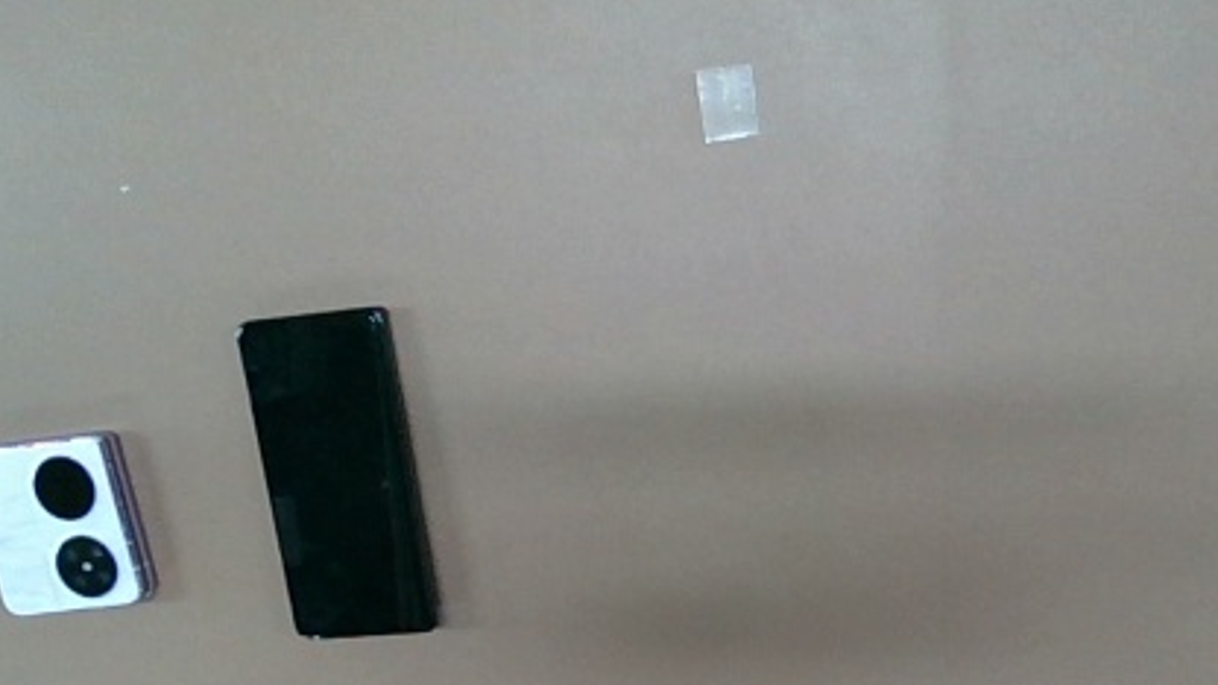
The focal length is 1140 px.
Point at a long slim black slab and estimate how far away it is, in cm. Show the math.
Pixel: (338, 475)
Edge pixels: (311, 313), (369, 633)
Apparent size = sqrt((369 - 311)**2 + (633 - 313)**2) = 325 px
True size ~ 15.5 cm
Distance = focal length * true size / apparent size = 1140 * 15.5 / 325 = 54.4 cm
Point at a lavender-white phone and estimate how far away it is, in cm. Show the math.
Pixel: (60, 525)
Edge pixels: (35, 442), (79, 609)
Apparent size = sqrt((79 - 35)**2 + (609 - 442)**2) = 173 px
True size ~ 8.5 cm
Distance = focal length * true size / apparent size = 1140 * 8.5 / 173 = 56.0 cm
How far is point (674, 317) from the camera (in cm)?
51.3
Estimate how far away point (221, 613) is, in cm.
57.1
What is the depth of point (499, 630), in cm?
56.0
